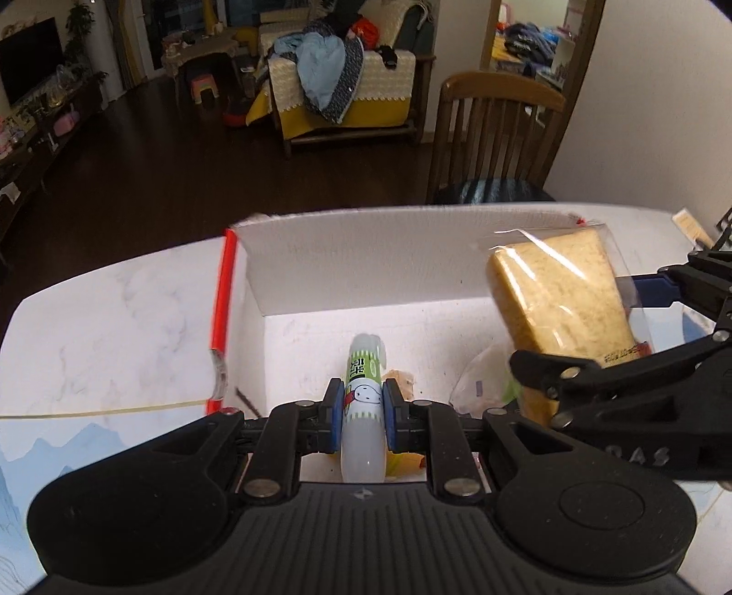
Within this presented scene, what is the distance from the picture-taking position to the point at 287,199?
1542 millimetres

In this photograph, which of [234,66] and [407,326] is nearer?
[407,326]

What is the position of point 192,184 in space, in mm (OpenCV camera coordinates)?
(-935, -659, 1638)

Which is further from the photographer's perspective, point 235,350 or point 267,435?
point 235,350

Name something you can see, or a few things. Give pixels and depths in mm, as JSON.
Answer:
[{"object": "small white bottle", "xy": [364, 403], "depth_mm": 137}, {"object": "white box", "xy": [366, 256], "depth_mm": 262}]

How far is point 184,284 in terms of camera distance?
32.6cm

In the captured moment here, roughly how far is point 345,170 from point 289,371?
1.58m

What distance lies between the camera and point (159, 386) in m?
0.26

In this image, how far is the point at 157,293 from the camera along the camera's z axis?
319 mm

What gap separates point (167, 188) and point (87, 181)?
2.981 feet

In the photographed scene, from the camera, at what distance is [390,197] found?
5.093ft

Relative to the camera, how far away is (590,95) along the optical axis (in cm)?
68.6

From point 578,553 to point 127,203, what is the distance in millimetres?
2155

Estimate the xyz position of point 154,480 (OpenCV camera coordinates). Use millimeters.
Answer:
(-43, 37, 55)

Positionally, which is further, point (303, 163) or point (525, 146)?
point (303, 163)

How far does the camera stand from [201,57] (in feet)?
6.86

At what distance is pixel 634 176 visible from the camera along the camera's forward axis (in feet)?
2.13

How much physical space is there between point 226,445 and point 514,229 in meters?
0.25
